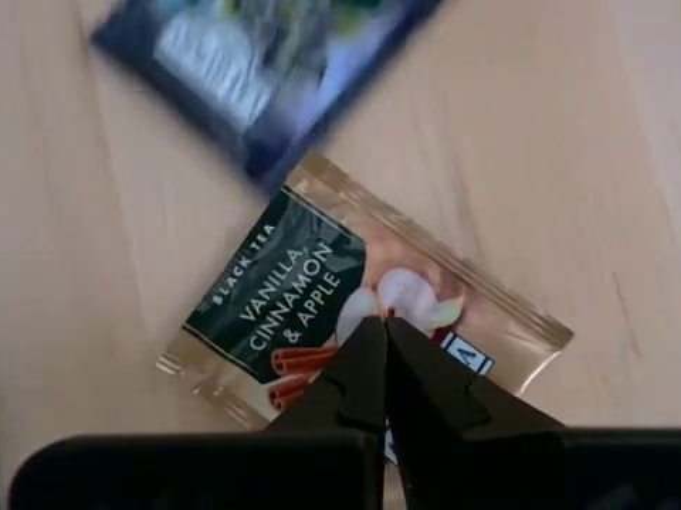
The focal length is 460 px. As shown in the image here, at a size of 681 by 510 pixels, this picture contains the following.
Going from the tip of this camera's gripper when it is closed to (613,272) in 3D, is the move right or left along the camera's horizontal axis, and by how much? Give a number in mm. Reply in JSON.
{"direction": "right", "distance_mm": 37}

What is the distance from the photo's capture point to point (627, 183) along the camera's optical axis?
81 mm

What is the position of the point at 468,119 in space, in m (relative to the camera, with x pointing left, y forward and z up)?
(-0.023, 0.082, 0.024)

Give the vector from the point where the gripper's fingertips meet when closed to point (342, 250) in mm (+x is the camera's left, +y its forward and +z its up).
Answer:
(11, -23, 20)

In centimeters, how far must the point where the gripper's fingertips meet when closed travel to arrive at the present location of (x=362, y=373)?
3.4

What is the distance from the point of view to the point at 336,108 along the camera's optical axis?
8.5 cm

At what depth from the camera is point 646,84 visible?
0.262ft

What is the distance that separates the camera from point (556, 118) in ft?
0.268

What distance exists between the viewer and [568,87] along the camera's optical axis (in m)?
0.081

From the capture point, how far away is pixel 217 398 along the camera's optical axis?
8.8 centimetres

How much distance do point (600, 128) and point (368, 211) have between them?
0.044m

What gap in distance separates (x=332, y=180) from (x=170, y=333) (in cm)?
4.2

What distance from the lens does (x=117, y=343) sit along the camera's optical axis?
0.089 metres

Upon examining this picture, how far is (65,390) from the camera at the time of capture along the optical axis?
91mm

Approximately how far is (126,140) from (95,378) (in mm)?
46

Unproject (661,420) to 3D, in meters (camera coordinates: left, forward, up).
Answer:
(-0.058, 0.082, -0.030)

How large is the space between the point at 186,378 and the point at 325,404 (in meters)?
0.036

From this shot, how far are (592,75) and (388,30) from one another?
0.037 m

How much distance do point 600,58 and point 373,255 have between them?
5.3 cm

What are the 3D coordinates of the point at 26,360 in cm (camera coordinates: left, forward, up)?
(6.2, 9.1, -2.1)

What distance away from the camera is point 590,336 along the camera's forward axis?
0.081m
